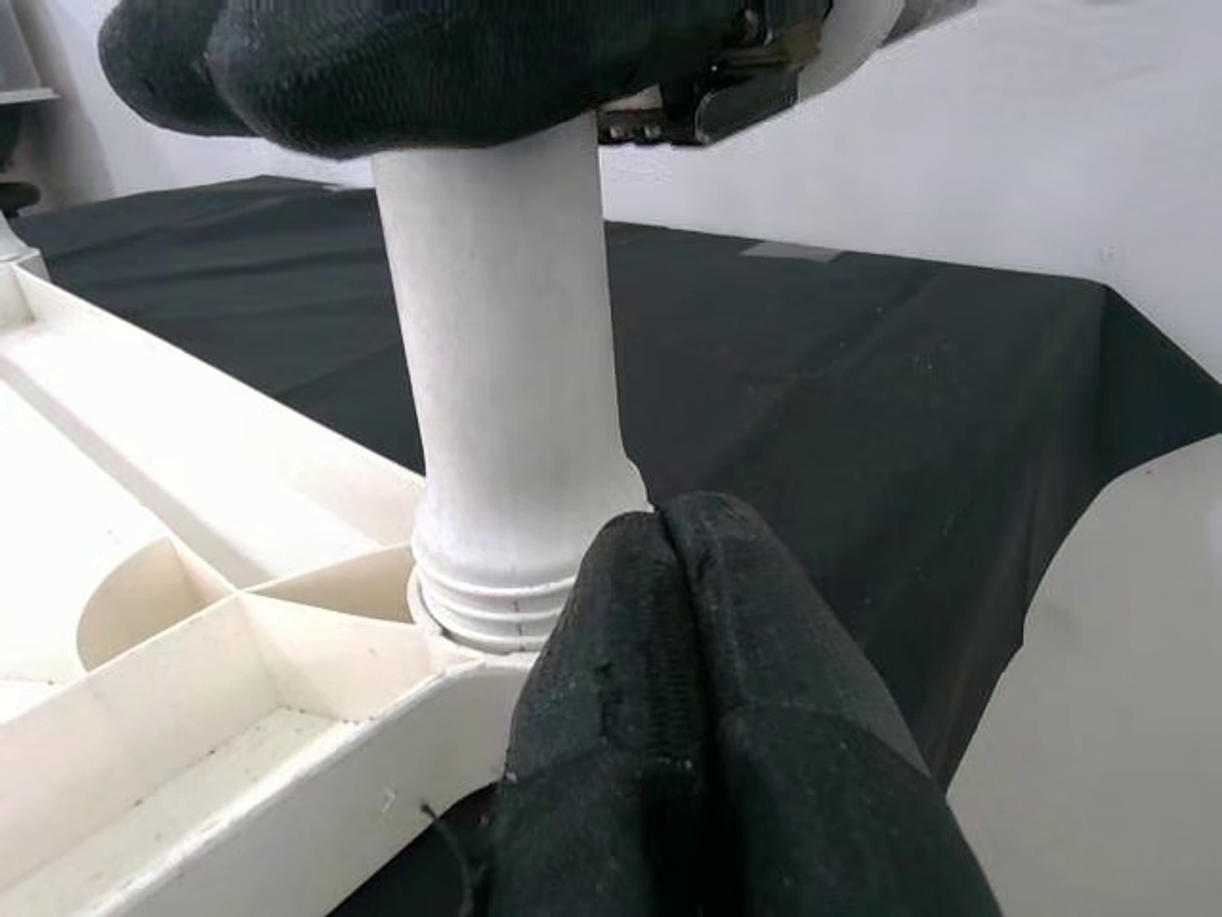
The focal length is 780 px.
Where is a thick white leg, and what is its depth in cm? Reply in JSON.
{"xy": [493, 230], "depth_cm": 14.2}
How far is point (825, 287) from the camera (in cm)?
50.4
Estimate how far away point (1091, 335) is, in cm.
42.0
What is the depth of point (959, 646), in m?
0.264
